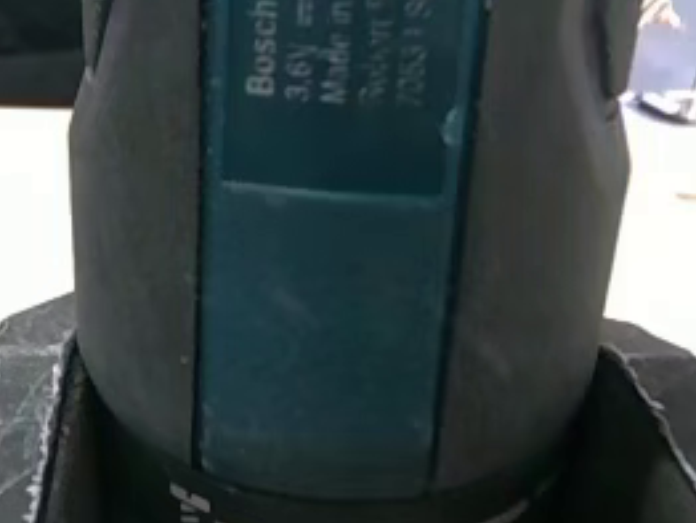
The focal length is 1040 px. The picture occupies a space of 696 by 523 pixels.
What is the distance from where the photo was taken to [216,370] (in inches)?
2.57

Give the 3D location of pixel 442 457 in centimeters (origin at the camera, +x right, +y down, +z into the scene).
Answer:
(0.6, 1.3, 6.9)

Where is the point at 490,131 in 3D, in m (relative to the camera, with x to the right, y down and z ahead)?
(0.008, -0.007, 0.060)

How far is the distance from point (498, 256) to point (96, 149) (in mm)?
26

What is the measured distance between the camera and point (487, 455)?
2.78 inches

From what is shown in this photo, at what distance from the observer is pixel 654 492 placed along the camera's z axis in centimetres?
7.0

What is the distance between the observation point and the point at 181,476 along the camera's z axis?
0.229 ft

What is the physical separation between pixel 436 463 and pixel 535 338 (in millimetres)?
10

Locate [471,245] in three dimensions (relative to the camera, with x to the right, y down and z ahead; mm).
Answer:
(7, -1, 62)

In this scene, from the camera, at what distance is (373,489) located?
0.226 ft

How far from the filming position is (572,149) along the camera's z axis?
6.3 centimetres

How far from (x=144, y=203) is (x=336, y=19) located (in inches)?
0.64

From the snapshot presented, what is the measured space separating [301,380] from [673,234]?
0.492 m

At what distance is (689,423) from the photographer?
7.1 centimetres

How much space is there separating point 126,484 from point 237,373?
1.5cm

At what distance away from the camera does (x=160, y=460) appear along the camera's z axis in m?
0.070

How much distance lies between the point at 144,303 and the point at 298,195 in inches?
0.51

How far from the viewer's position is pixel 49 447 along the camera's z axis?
6.4 cm
